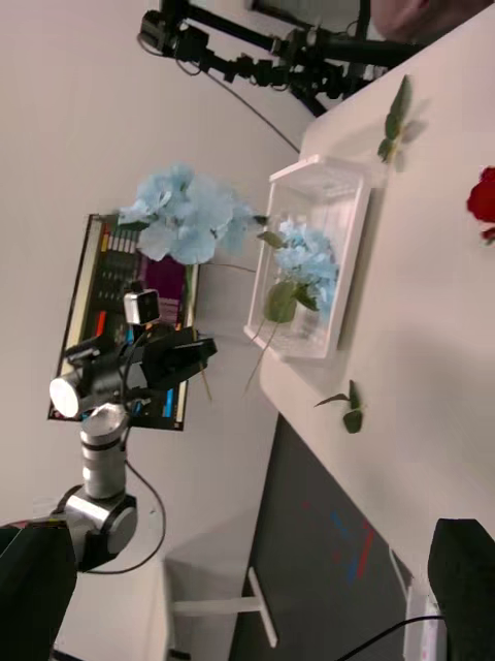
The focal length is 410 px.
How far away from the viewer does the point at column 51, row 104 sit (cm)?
206 centimeters

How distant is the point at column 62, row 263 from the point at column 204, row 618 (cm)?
261 centimeters

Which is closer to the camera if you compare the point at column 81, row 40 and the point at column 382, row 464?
the point at column 382, row 464

